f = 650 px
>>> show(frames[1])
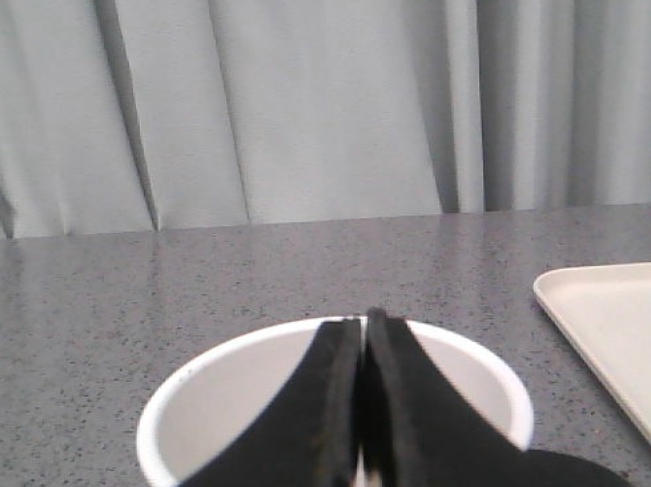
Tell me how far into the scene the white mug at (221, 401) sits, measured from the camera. 0.198 m
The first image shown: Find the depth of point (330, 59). 0.600 m
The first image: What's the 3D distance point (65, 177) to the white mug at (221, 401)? 0.498 m
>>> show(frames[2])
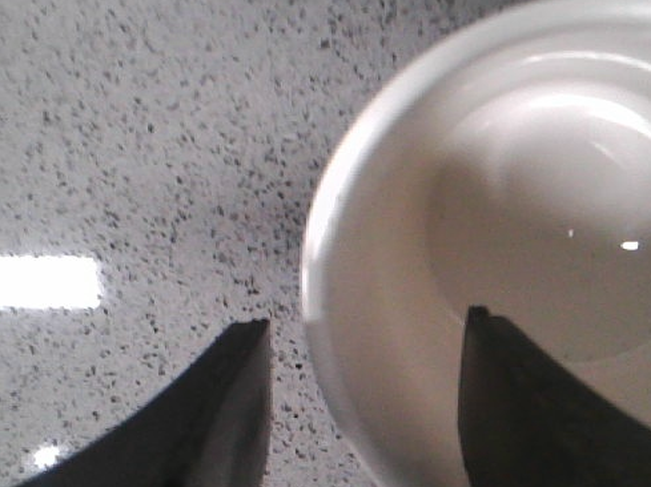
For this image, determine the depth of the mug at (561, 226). 0.178 m
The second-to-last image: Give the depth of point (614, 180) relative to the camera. 0.641 m
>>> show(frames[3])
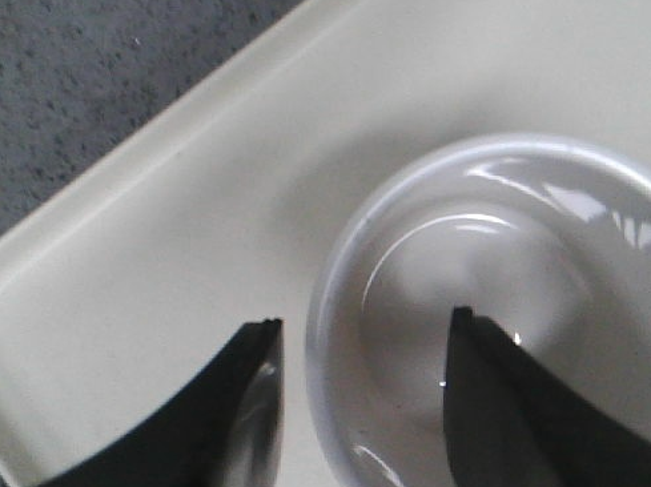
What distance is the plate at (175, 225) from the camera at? 0.229 m
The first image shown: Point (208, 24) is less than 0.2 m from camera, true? no
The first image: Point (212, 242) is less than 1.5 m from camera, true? yes
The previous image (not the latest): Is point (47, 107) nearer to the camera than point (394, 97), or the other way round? point (394, 97)
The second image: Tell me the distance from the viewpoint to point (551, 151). 0.176 m
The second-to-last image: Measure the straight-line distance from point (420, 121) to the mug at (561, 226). 0.052 m
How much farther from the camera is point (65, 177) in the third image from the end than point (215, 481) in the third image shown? 0.555 m
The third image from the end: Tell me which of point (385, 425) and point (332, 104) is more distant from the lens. point (332, 104)
